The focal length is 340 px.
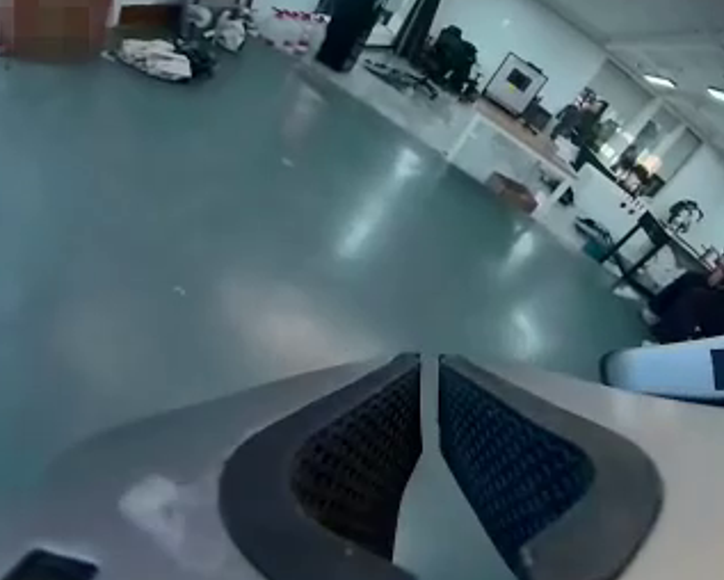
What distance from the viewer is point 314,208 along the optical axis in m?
1.352

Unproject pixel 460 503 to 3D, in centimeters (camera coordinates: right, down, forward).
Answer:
(22.6, 56.2, 85.1)

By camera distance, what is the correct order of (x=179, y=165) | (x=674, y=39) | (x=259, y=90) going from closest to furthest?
(x=179, y=165)
(x=259, y=90)
(x=674, y=39)

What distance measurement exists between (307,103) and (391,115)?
5.360ft

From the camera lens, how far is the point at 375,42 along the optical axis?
207.03 inches

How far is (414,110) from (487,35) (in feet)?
12.033

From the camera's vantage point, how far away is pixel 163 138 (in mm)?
1194

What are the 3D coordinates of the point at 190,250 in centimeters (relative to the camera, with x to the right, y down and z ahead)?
(-50.2, -9.7, 99.3)

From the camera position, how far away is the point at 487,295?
1.484 metres

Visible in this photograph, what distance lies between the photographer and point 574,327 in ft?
5.280

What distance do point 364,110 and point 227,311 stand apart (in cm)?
195.4

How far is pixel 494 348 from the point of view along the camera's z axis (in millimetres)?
1284

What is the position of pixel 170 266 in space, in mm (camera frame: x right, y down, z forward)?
(-530, -44, 933)

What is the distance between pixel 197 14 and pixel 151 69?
26.93 inches

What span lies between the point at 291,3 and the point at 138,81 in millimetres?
2156

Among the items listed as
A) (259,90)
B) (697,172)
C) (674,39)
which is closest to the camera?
(259,90)

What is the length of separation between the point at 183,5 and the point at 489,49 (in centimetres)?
611.1

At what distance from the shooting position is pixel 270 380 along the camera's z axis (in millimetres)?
882

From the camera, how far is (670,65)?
11.056ft

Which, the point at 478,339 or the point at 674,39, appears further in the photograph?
the point at 674,39

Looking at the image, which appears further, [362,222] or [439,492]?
[362,222]

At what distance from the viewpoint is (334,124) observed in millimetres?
1919
